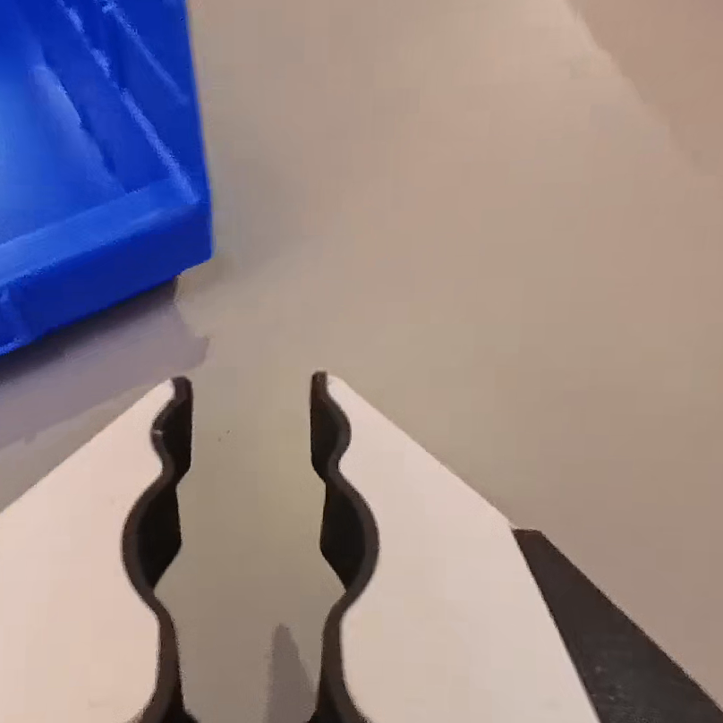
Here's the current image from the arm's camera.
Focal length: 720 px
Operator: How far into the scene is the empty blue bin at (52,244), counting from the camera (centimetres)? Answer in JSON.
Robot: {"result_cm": 19.8}
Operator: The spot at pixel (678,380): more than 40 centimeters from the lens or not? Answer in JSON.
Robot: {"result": false}
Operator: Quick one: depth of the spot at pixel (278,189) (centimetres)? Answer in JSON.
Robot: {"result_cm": 28.5}
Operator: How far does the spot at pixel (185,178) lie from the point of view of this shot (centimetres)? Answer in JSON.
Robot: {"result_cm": 21.2}
